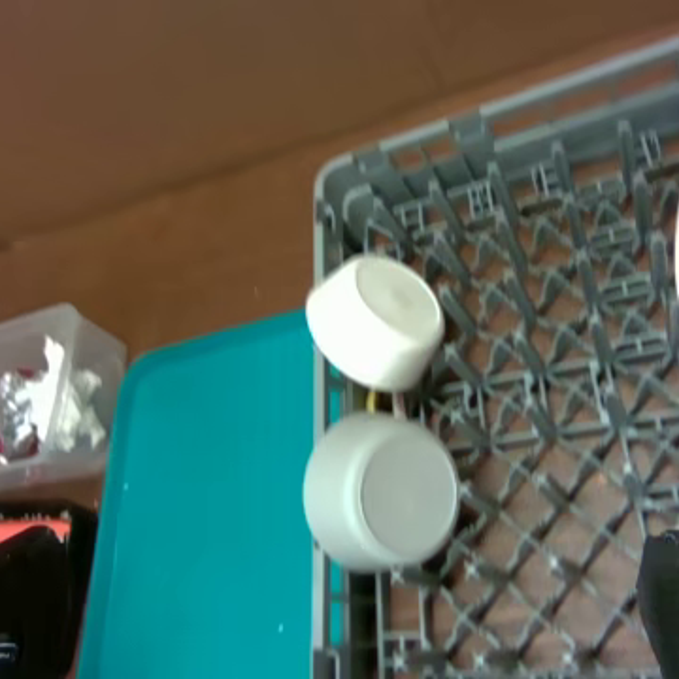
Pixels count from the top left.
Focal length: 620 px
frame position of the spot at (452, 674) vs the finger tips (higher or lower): Lower.
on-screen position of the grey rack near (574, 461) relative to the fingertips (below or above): Above.
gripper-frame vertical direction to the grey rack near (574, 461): Down.
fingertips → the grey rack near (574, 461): 16.3 in.
